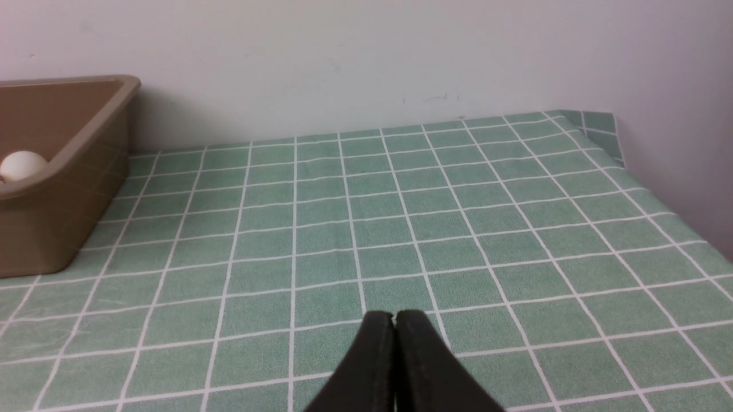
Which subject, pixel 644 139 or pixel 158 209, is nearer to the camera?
pixel 158 209

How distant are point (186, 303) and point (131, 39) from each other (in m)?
0.30

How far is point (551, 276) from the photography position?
36.9cm

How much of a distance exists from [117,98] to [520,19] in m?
0.41

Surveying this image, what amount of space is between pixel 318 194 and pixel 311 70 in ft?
0.50

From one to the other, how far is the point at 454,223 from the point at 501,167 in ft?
0.36

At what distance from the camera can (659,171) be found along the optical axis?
696mm

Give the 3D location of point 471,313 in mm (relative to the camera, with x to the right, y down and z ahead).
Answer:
(62, 65, 342)

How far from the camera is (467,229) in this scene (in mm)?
424

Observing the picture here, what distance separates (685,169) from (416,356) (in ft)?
2.41

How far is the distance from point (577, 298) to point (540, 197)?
13.2 cm

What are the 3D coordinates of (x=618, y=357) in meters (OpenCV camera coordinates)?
(0.141, 0.083, 0.306)

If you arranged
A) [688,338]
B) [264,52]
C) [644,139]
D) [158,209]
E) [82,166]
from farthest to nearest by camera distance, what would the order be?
[644,139] > [264,52] > [158,209] > [82,166] > [688,338]

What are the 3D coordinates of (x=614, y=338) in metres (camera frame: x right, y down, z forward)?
(0.144, 0.075, 0.318)

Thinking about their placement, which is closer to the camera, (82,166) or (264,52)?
(82,166)

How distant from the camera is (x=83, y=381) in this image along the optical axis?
0.31 meters

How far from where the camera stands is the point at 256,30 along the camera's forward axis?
524mm

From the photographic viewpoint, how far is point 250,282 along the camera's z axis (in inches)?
14.99

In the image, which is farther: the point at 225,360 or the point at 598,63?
the point at 598,63

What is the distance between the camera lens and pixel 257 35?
1.728 ft

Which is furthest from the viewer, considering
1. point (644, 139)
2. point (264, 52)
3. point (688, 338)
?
point (644, 139)

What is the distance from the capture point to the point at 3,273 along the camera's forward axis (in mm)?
391

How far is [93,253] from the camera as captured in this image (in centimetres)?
42.1
